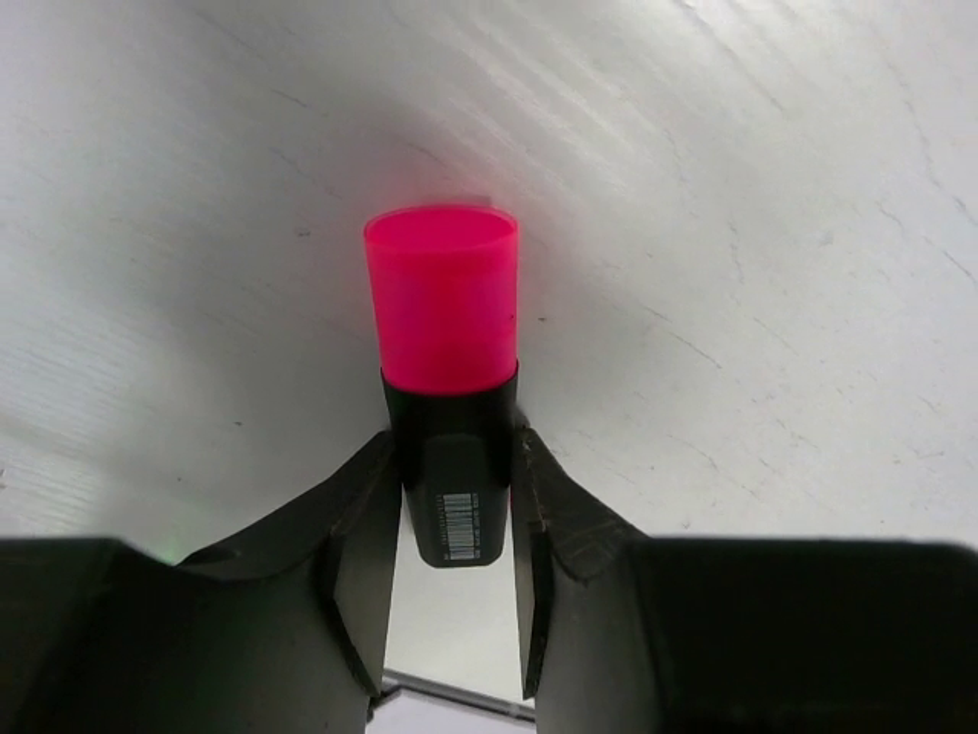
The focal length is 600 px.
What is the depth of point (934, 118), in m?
0.099
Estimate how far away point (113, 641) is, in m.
0.038
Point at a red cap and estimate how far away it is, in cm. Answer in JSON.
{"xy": [443, 260], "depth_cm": 9.7}
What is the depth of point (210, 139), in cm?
9.8
